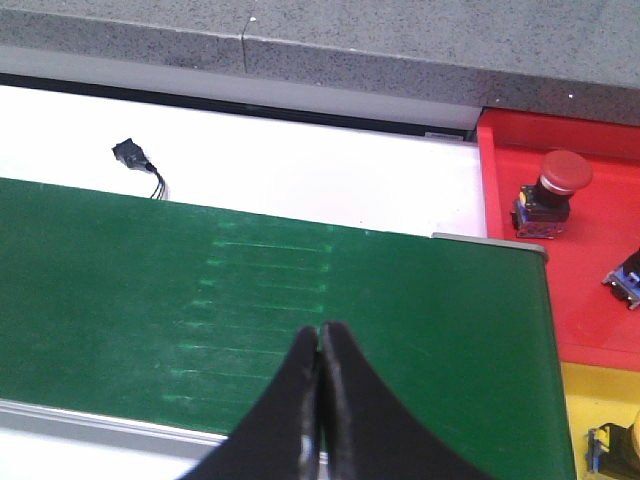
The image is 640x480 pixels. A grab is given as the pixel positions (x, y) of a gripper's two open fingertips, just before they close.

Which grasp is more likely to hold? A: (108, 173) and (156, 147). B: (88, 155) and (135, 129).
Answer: A

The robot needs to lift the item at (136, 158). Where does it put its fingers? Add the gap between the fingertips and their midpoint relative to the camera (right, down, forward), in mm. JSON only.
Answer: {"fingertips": [[115, 173], [155, 150]], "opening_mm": 42, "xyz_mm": [-172, -62, 451]}

